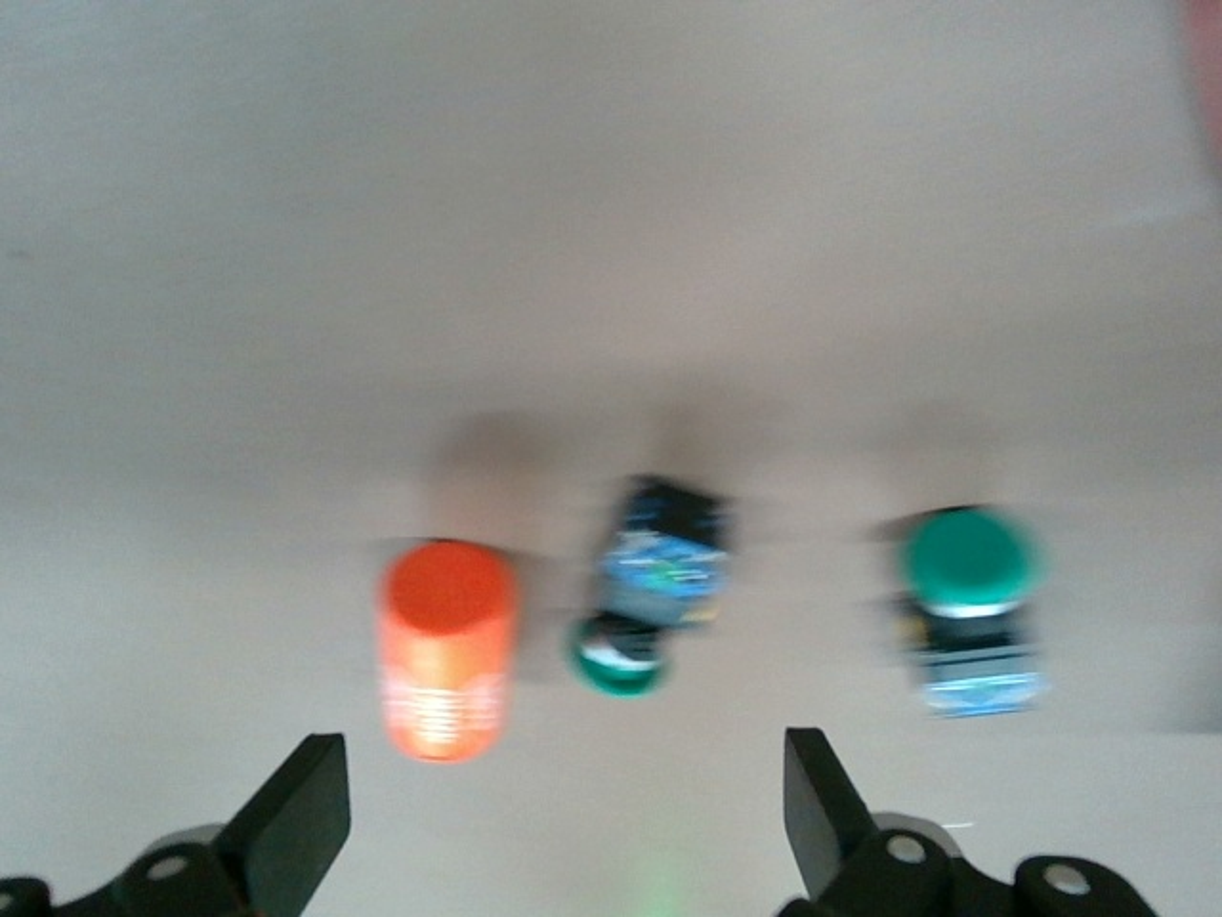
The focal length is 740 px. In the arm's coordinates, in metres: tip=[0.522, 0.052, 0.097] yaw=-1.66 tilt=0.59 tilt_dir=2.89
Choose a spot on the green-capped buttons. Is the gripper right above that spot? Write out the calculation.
Green-capped buttons: pixel (650, 575)
Going straight down, the gripper lands at: (618, 456)
Offset right in the picture ≈ 0.012 m
Offset up in the picture ≈ -0.026 m
Picture right, in the arm's axes = (cos(yaw), sin(yaw)) = (cos(-1.66), sin(-1.66)) = (-0.089, -0.996)
Picture up, in the arm's axes = (-sin(yaw), cos(yaw)) = (0.996, -0.089)
Move = offset right * picture right + offset up * picture up = 0.012 * (-0.089, -0.996) + (-0.026) * (0.996, -0.089) = (-0.027, -0.010) m
New position = tip + move = (0.522, 0.052) + (-0.027, -0.010) = (0.495, 0.042) m
Distance to move = sqrt((-0.027)^2 + (-0.010)^2) = 0.029 m
Lined up (within 0.02 m)? 0.029 >= 0.02, so no
